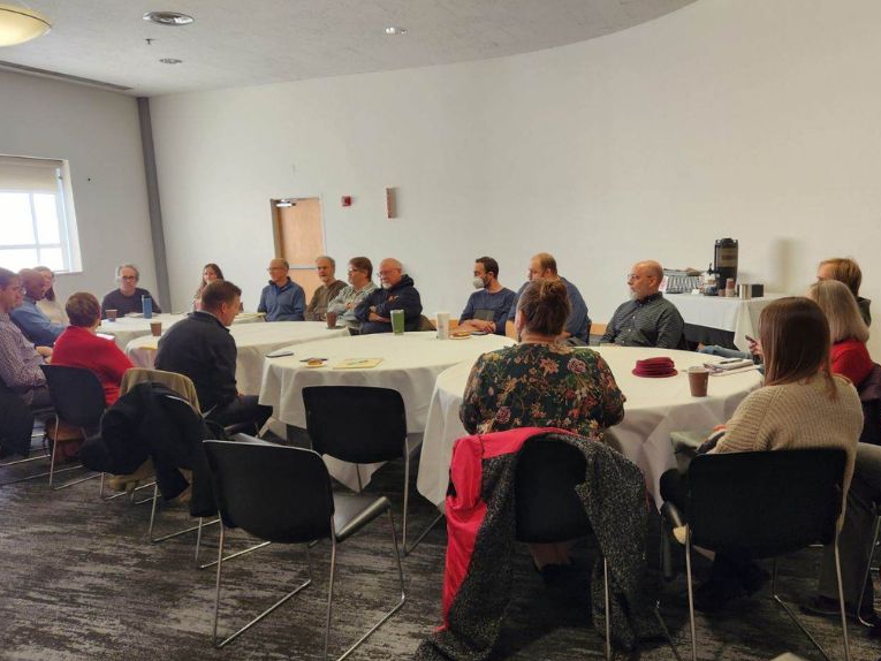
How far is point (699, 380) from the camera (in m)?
2.551
